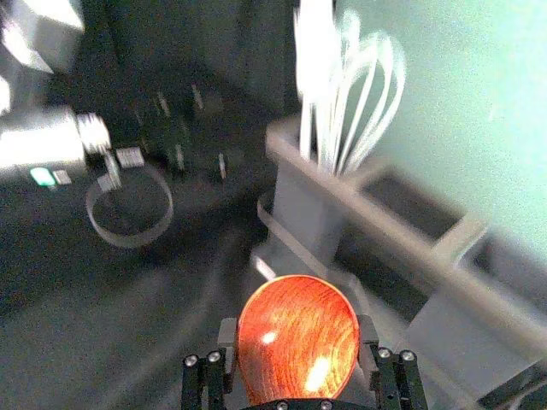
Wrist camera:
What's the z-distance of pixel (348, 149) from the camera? 26.0 centimeters
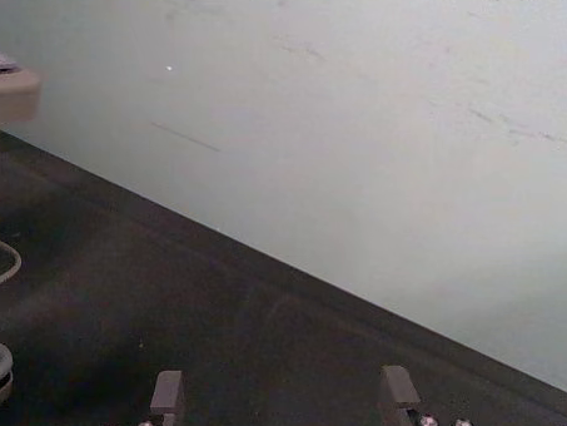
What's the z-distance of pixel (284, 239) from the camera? 77.1 centimeters
